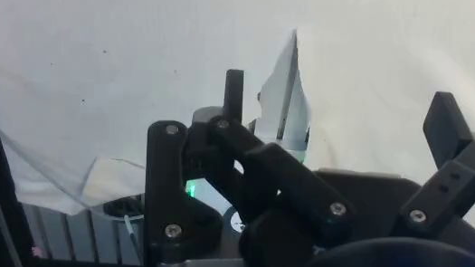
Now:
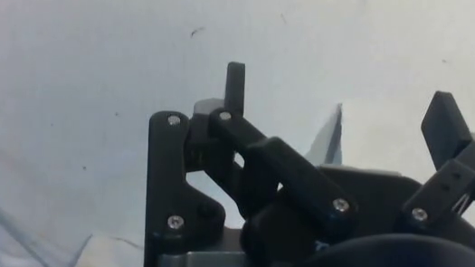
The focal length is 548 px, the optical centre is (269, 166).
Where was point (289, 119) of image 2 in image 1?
[254, 46]
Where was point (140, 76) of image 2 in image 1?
[122, 17]
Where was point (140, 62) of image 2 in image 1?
[120, 5]
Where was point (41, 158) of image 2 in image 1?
[45, 95]
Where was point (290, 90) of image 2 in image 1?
[251, 20]
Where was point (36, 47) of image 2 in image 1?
out of view
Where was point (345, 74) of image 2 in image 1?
[296, 4]
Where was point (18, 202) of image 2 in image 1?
[30, 134]
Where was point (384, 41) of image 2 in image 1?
out of view
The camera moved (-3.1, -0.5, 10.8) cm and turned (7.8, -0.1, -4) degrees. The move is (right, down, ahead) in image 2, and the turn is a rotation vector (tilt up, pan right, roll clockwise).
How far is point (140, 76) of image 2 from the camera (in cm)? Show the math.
In image 1: (122, 17)
Lens distortion: small
Without the rotation = (122, 17) rotated by (-7.8, 0.1, 4) degrees = (135, 85)
Shift in y = 85 - 76 = 9 px, too small to triangulate
Depth by eye ≈ 53.5 cm
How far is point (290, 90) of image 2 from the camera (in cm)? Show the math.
In image 1: (251, 20)
Lens distortion: small
Without the rotation = (251, 20) rotated by (-7.8, 0.1, 4) degrees = (260, 97)
Shift in x = 260 - 290 = -30 px
Pixels from centre = 260 - 269 = -9 px
Depth = (focal length × move right - pixels from centre × move ahead) / shift = (548 × (-3.1) - (-9) × 10.8) / (-30) = (-1698.8 - (-97.2)) / (-30) = -1601.6 / (-30) = 53.4 cm
